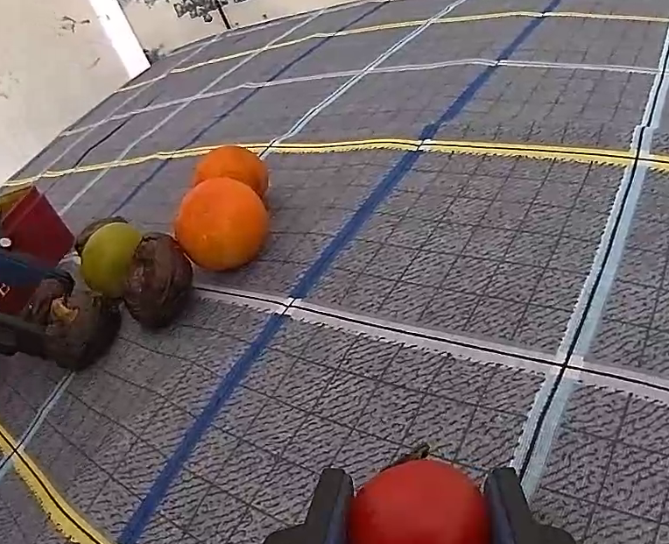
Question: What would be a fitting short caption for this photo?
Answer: Gripper and fruit on a gridded surface

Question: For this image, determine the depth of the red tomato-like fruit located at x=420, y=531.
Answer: 9.1 cm

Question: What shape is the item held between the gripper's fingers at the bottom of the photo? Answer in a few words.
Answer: Round, like a ball

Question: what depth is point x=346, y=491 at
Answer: 10.3 cm

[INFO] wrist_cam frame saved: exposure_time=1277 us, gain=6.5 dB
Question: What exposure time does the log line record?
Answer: 1277 us

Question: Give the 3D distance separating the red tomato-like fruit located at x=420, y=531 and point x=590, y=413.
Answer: 6.2 cm

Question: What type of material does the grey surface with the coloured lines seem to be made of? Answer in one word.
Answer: Fabric

